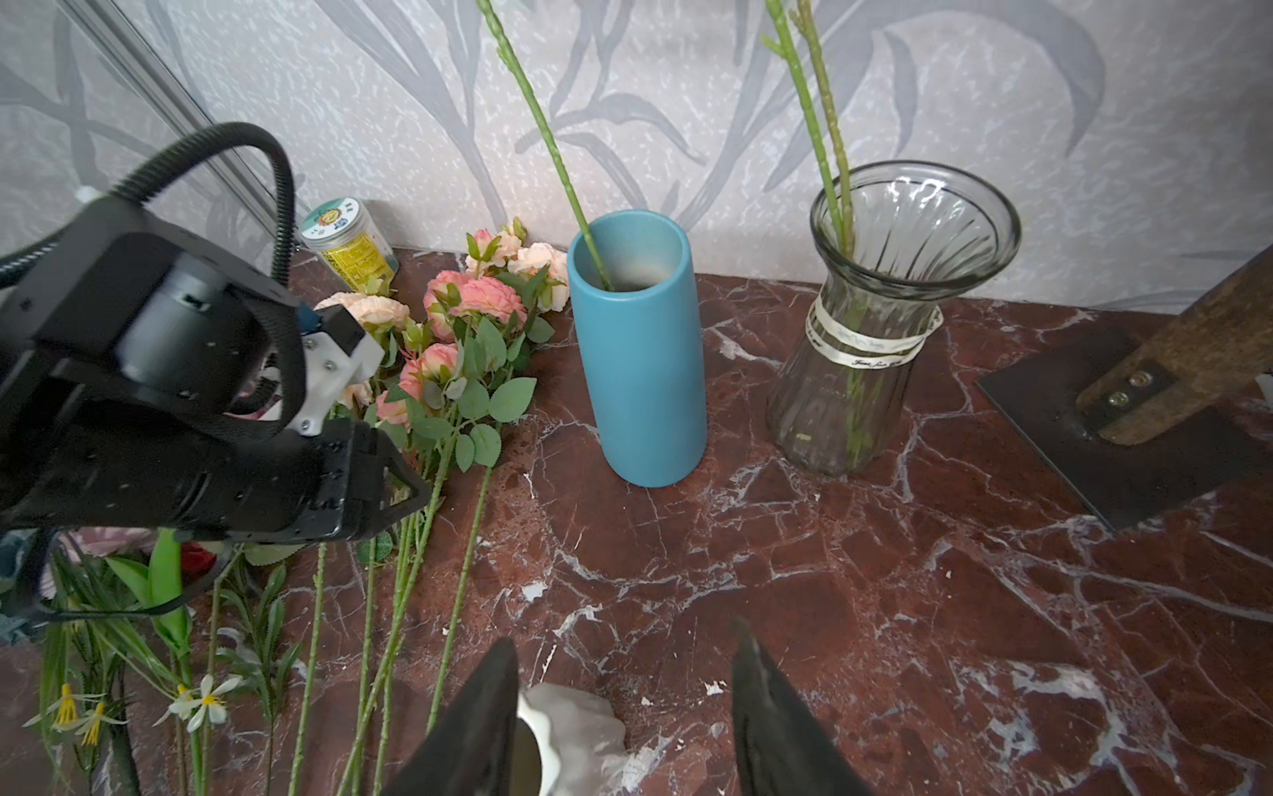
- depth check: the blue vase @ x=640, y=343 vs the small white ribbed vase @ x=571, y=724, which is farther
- the blue vase
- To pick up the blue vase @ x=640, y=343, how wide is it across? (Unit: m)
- 0.077m
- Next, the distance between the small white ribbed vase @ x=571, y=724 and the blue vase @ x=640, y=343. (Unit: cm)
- 17.8cm
